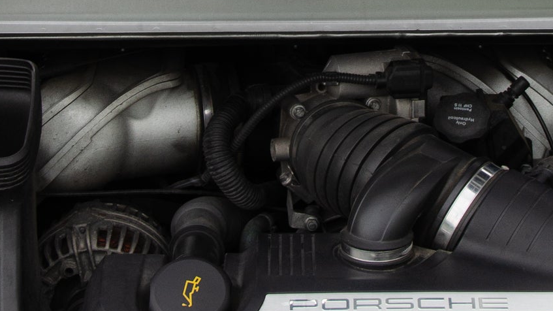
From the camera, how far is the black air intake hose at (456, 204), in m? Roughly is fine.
1.65 meters

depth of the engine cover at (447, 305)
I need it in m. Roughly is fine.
1.56 meters

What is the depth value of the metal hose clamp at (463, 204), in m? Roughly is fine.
1.65 meters

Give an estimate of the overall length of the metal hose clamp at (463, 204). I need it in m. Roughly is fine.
0.10 meters

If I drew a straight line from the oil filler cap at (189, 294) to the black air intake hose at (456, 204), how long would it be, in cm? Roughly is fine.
28 centimeters

